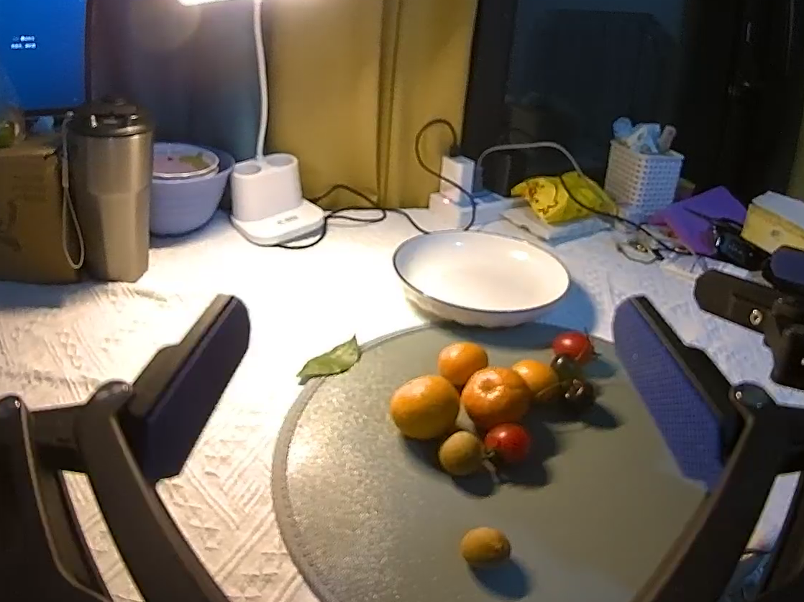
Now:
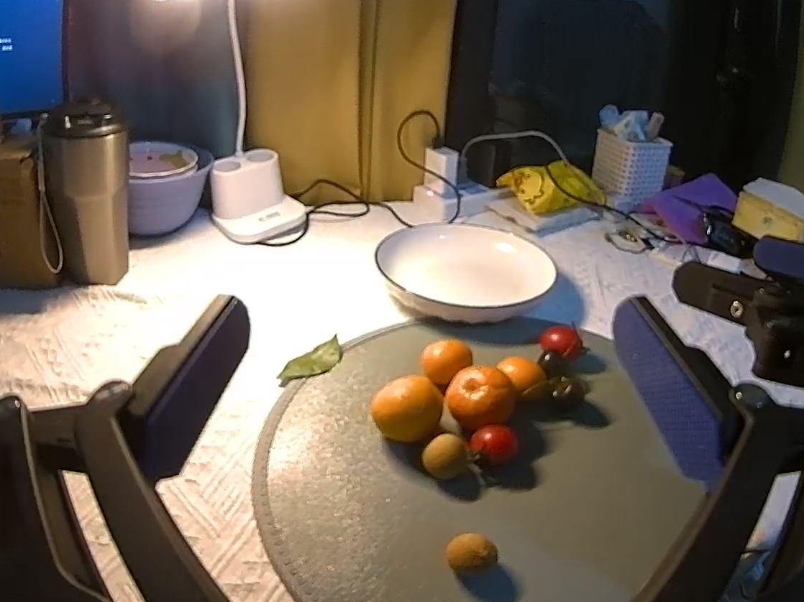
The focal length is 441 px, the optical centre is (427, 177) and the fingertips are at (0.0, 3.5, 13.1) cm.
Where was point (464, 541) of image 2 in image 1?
[479, 534]
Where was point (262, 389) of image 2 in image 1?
[282, 387]
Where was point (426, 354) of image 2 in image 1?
[443, 355]
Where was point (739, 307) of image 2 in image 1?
[758, 315]
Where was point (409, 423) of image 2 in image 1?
[426, 421]
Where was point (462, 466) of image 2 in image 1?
[476, 463]
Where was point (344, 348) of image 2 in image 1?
[362, 349]
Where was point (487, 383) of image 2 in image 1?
[503, 384]
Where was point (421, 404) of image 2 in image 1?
[439, 403]
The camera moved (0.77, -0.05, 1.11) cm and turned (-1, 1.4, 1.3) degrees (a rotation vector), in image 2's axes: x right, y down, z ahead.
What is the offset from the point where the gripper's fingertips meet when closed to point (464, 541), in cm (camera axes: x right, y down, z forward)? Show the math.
In image 1: (479, 534)
Lens distortion: too large to triangulate
Estimated depth: about 15.6 cm
Right of the camera: about 1.8 cm
Down from the camera: about 17.3 cm
From the fingertips = (right, down, depth) - fingertips = (1.8, 17.3, 15.6) - (0.0, 3.5, 13.1) = (1.8, 13.8, 2.5) cm
Between the fingers? no
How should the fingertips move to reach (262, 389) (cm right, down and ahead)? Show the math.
In image 1: (282, 387)
Lens distortion: too large to triangulate
Estimated depth: about 26.6 cm
Right of the camera: about -11.5 cm
Down from the camera: about 14.8 cm
From the fingertips = (right, down, depth) - fingertips = (-11.5, 14.8, 26.6) - (0.0, 3.5, 13.1) = (-11.5, 11.3, 13.5) cm
Between the fingers? no
